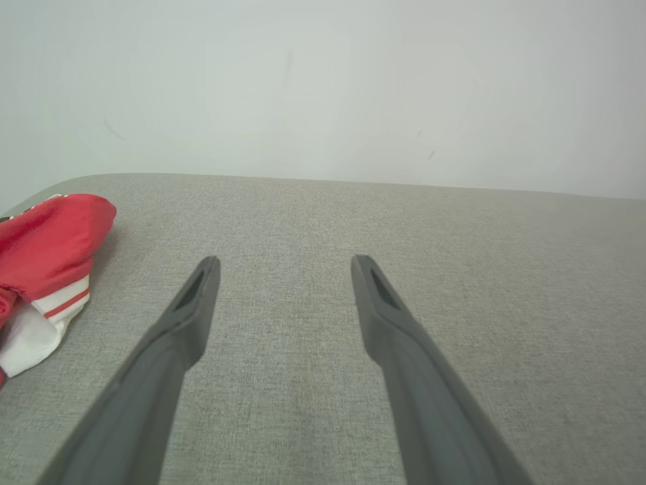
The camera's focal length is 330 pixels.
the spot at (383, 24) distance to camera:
53.3 cm
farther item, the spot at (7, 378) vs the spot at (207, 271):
the spot at (7, 378)
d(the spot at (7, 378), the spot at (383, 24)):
62.9 cm
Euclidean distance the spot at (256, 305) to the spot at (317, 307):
4.5 cm
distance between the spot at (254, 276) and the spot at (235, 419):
11.3 cm
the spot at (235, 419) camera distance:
16.6 cm
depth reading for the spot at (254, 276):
25.5 cm
